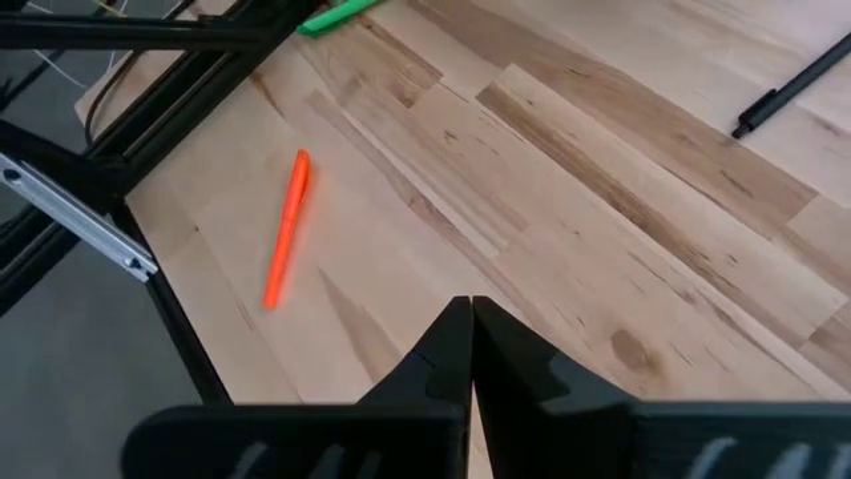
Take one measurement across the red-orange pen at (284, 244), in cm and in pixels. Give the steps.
Real span ≈ 13.9 cm
Edge pixels: (269, 307), (307, 152)
Span in pixels = √((307 - 269)² + (307 - 152)²) = 160 px
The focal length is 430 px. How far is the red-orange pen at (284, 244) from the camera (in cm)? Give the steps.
Distance = focal length · real span / span in pixels = 430 · 13.9 / 160 = 37.4 cm
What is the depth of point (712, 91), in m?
0.309
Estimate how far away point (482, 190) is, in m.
0.339
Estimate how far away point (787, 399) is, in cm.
24.4
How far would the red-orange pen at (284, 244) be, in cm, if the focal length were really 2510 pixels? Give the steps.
Distance = focal length · real span / span in pixels = 2510 · 13.9 / 160 = 218.1 cm
